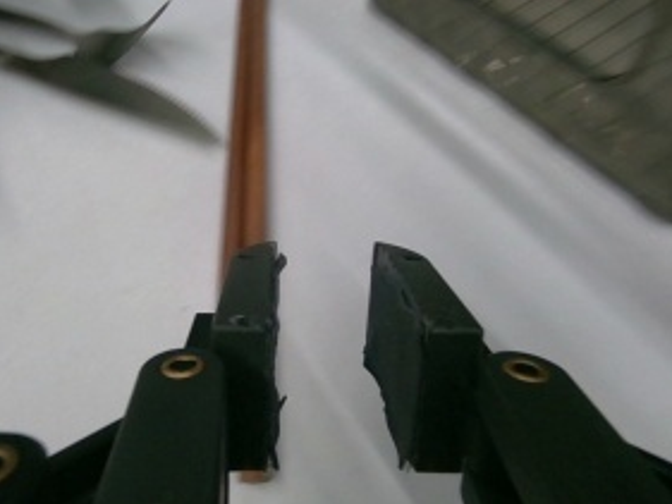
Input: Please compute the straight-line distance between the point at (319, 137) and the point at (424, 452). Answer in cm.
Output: 13.5 cm
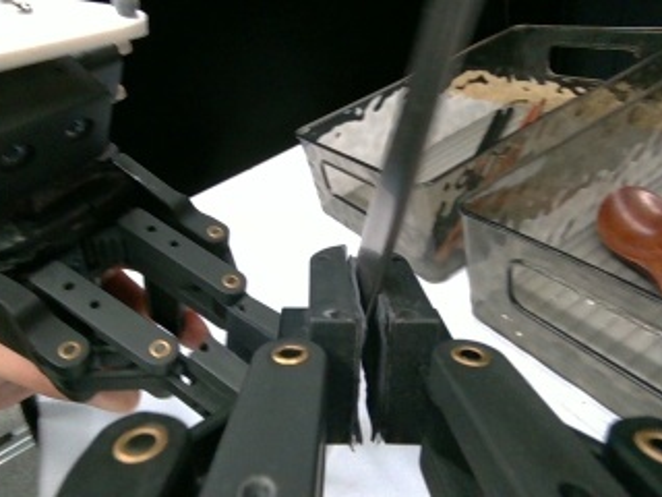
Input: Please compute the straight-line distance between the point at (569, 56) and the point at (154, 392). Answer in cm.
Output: 50.9 cm
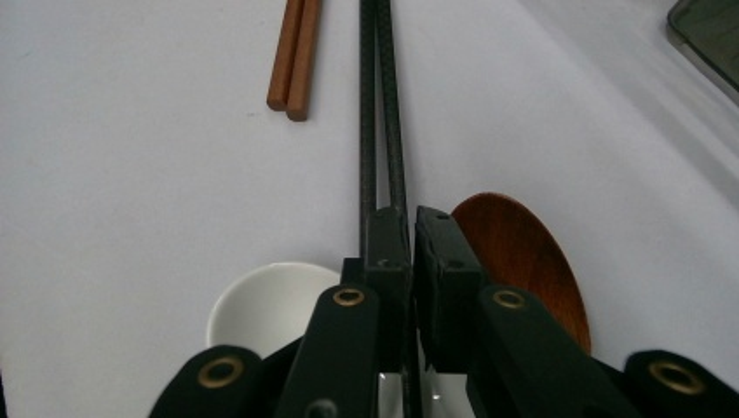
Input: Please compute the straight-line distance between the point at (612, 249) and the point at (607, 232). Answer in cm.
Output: 0.6 cm
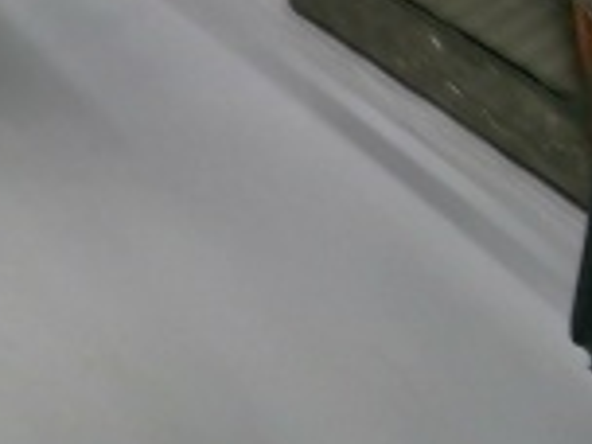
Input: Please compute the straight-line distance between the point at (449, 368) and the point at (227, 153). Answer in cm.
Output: 8.9 cm
